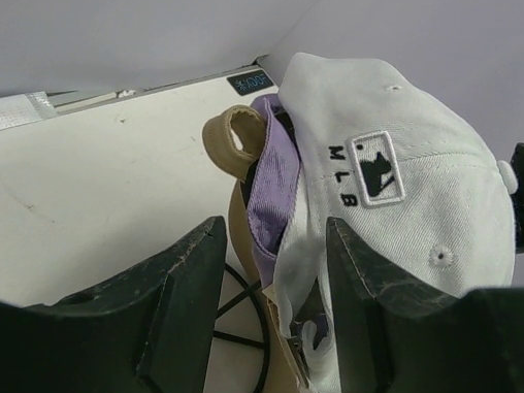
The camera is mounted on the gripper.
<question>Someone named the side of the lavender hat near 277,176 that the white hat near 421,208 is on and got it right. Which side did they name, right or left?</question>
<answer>right</answer>
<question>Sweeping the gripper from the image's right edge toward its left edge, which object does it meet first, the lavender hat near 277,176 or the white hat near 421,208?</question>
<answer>the white hat</answer>
